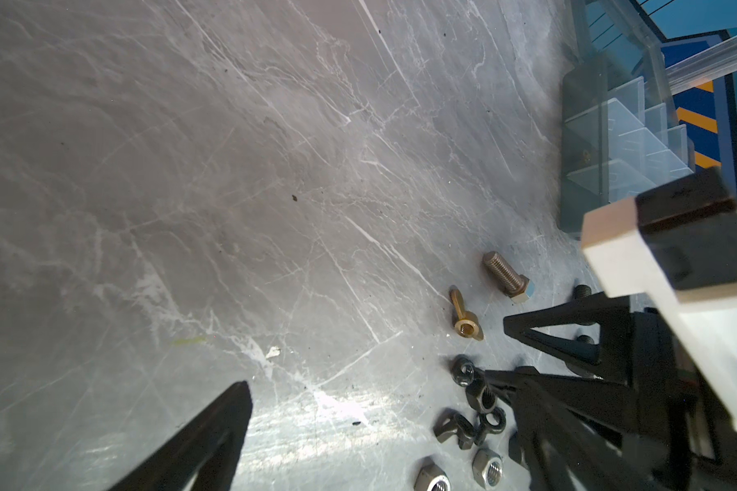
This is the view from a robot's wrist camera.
the brass wing nut at column 466, row 325 lateral displacement from the gripper axis (mm) ... right: 70
the small black nut at column 482, row 399 L/R of the gripper ... right
finger-to-silver screw at column 510, row 279 gap (mm) ... 197
